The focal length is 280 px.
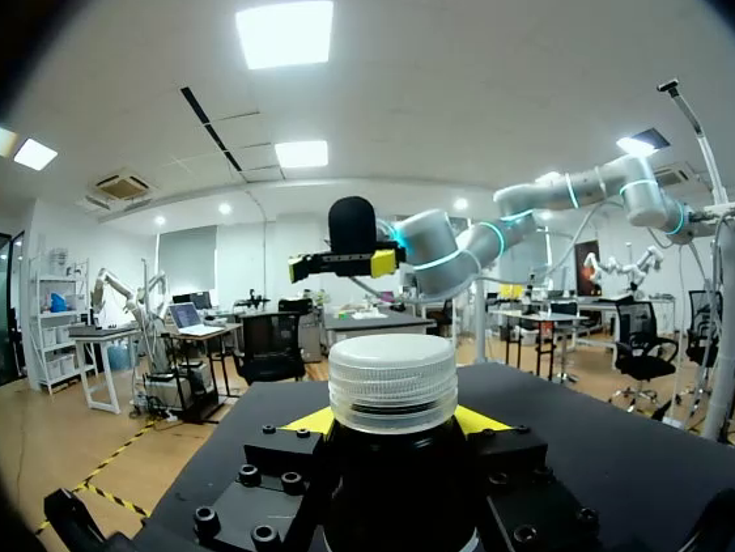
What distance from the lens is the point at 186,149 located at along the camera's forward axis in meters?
2.006

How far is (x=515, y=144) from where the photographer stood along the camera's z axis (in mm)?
2349

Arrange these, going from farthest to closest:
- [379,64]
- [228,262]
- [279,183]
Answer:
[228,262], [279,183], [379,64]

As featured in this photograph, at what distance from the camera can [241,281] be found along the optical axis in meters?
4.036

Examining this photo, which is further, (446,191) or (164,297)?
(446,191)

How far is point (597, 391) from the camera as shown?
1.934 metres

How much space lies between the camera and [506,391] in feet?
1.599

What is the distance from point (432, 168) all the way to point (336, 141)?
1.240 meters

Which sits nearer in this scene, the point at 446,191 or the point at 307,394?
the point at 307,394

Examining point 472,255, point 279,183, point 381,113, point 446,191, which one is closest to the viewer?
point 472,255

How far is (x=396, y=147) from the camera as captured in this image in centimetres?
259.4

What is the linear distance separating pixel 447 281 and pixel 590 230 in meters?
6.531

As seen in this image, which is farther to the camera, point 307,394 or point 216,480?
point 307,394

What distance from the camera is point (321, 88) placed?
1.624 meters

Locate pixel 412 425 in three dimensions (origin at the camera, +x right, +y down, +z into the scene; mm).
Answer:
(12, 42, 69)

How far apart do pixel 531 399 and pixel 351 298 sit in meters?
3.837

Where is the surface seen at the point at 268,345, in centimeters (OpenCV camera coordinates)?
(-77.8, 53.2, 202.3)

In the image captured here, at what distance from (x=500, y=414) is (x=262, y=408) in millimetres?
450

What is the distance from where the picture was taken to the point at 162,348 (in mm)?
1946

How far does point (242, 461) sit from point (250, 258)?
4180 mm

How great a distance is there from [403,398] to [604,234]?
6806 mm

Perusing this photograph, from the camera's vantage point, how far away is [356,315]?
7.130 feet

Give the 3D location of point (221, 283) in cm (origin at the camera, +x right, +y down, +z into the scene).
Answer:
(-232.6, 7.6, 399.0)
